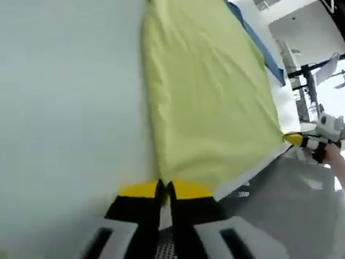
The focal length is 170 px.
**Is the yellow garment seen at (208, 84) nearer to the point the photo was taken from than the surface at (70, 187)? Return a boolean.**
False

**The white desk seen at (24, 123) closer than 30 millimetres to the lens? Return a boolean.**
False

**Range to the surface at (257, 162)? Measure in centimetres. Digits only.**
25.5

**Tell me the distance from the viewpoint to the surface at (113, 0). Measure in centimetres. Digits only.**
12.9

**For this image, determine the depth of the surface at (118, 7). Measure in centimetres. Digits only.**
13.3

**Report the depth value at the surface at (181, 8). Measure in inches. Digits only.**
7.7

